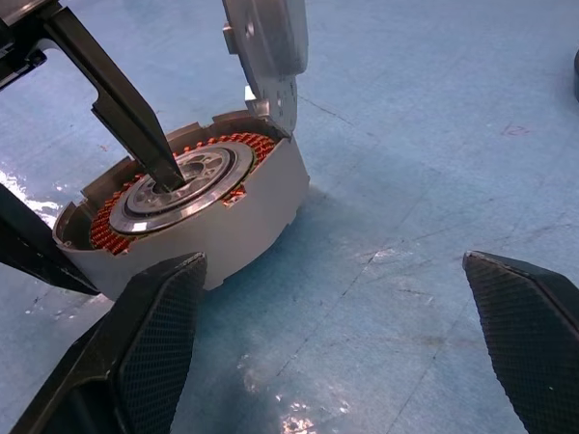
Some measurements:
Compute the depth of the motor housing located at column 251, row 213 in camera coordinates. [cm]
13.1
Would you say the surface at column 301, row 68 or the surface at column 106, row 380 is farther from the camera?
surface at column 301, row 68
Measure the surface at column 159, row 156 to the motor housing located at column 251, row 213, straight line. [cm]
4.2
How far apart, point to point, are the surface at column 427, row 5 and the surface at column 106, row 380? [cm]
34.2
